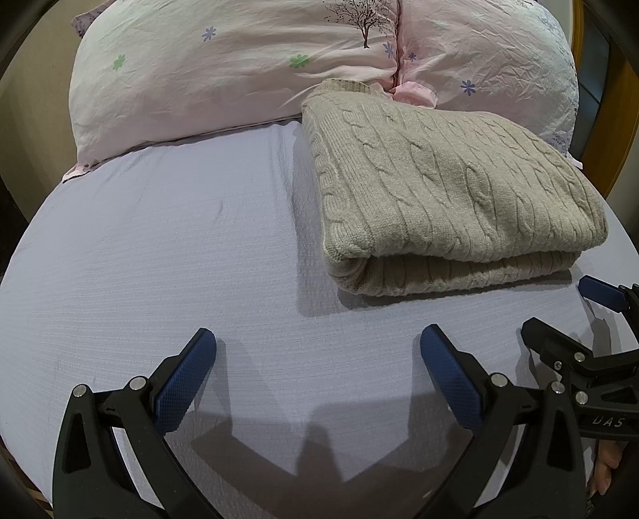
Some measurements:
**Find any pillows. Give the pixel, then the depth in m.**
224,68, 0.20 m

